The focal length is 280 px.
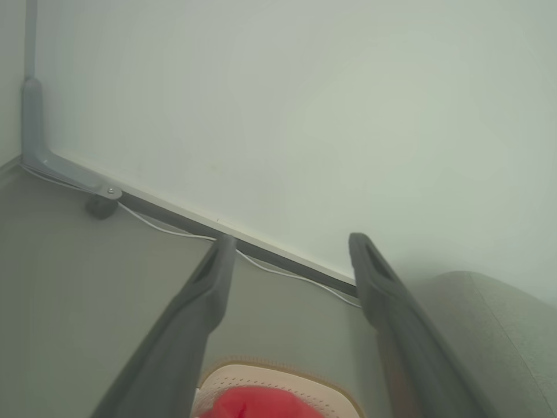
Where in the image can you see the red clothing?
(255, 406)

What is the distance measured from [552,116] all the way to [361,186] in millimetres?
409

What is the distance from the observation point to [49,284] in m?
0.52

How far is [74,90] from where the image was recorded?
22.97 inches

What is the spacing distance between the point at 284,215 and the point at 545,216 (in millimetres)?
671

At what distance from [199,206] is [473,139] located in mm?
646

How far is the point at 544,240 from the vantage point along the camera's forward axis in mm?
704

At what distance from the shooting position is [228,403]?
1.389 ft

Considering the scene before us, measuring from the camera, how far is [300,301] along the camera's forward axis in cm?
76.3

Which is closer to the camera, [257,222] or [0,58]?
[0,58]

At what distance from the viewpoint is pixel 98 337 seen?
0.49 m

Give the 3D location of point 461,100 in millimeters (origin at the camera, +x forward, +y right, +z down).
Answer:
(532, 360, -213)

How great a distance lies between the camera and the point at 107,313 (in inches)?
20.75

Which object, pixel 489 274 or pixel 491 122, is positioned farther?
pixel 489 274

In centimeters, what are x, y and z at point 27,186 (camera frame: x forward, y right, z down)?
(65.1, -56.1, -5.0)

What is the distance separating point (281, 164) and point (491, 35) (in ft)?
1.49

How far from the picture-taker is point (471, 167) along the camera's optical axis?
1.991 ft
